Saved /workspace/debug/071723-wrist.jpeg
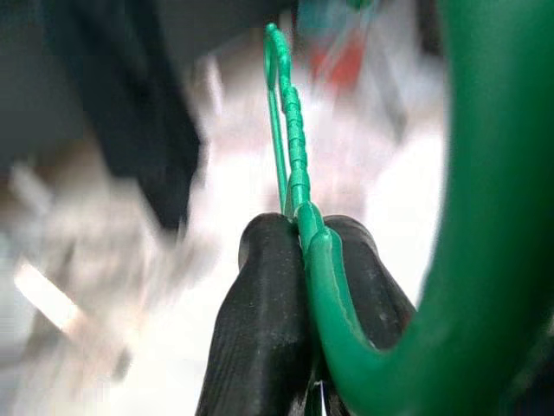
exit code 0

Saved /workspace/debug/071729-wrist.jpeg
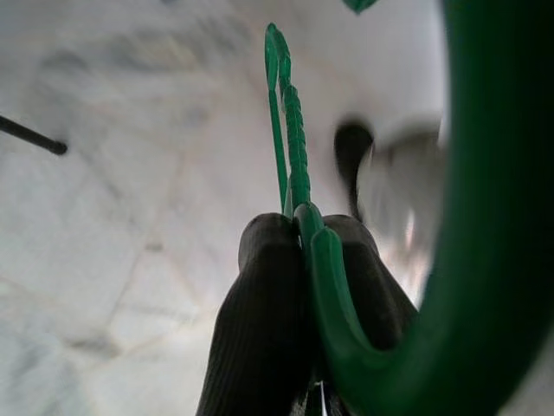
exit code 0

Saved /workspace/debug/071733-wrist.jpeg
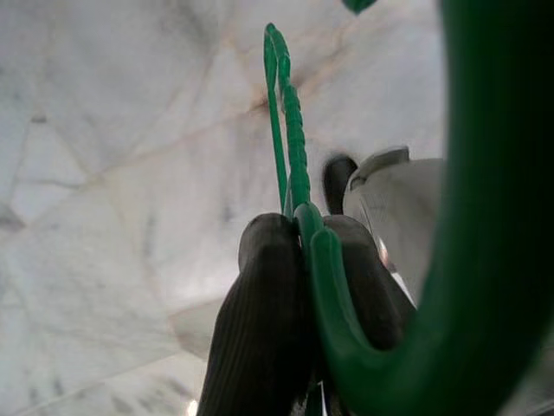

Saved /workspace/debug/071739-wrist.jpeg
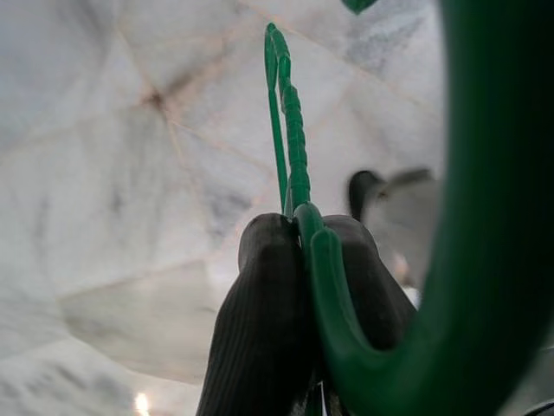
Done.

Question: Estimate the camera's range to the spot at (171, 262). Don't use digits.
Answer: Sixty-nine centimetres.

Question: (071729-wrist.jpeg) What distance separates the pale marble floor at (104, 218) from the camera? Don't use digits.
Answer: Sixty-six centimetres.

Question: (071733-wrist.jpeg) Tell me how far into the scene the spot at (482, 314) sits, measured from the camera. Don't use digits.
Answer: Seven centimetres.

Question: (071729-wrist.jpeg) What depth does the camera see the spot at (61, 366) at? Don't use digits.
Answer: Seventy centimetres.

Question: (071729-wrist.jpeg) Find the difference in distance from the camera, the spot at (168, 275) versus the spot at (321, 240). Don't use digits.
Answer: Fifty-eight centimetres.

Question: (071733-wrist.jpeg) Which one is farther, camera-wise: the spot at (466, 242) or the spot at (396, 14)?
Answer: The spot at (396, 14).

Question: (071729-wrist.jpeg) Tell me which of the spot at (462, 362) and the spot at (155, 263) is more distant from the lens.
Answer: The spot at (155, 263).

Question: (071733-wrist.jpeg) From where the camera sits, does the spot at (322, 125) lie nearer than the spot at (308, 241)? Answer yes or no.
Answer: No.

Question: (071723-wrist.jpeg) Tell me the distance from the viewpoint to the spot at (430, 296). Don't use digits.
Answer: Six centimetres.

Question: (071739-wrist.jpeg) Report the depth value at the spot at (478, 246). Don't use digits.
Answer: Seven centimetres.

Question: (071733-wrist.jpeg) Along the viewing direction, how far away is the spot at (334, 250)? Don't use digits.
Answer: Seven centimetres.

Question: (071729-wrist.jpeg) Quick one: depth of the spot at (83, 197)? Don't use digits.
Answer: Sixty-six centimetres.

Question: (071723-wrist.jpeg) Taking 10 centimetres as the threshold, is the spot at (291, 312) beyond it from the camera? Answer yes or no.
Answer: No.

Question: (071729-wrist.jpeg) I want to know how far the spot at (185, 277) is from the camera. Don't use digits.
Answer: Sixty-five centimetres.

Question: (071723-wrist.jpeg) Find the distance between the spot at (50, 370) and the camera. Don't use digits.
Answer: Eighty-six centimetres.

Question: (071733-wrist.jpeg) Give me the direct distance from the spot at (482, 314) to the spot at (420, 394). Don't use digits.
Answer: Two centimetres.

